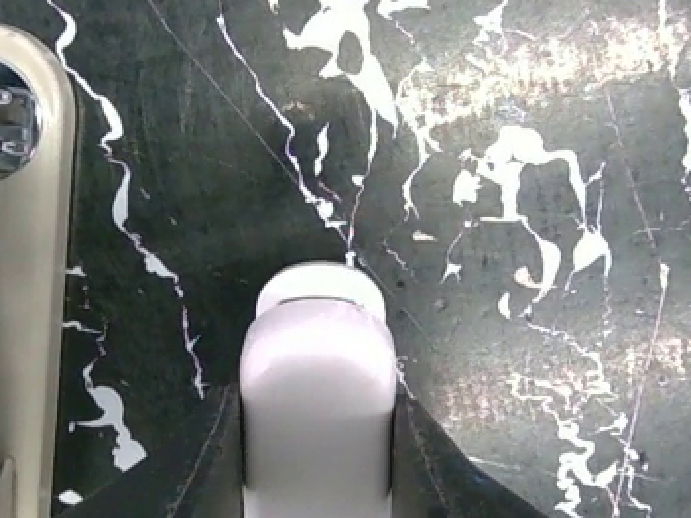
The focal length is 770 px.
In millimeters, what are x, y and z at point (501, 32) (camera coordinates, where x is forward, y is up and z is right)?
(183, 52, 36)

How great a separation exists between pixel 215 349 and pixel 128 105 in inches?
2.47

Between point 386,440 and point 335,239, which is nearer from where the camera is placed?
point 386,440

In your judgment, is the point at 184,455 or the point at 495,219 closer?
the point at 184,455

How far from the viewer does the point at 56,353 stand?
0.19 meters

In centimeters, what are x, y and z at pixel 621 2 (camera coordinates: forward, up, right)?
(18.3, 5.8, 6.3)

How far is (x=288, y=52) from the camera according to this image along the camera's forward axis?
184 millimetres

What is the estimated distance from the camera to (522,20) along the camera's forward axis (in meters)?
0.18

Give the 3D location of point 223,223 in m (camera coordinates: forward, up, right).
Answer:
(0.189, 0.008, -0.030)

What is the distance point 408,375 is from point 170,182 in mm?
76

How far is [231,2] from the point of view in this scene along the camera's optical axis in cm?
18.2

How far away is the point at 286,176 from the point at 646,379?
0.340 ft

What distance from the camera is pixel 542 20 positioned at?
7.20 inches

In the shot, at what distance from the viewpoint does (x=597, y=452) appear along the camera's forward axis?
197 millimetres

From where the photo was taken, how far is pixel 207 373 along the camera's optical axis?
0.637 feet

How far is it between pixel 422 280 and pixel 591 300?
42 mm

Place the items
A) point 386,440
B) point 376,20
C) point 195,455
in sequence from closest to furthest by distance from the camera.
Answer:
point 195,455, point 386,440, point 376,20

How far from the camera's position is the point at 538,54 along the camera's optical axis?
0.603ft

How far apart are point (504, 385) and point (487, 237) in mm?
38

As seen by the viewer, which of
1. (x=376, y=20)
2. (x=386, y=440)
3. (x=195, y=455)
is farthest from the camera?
(x=376, y=20)

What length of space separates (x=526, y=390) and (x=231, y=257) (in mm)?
82

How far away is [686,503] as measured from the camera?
0.20 metres

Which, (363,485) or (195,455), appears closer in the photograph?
(195,455)
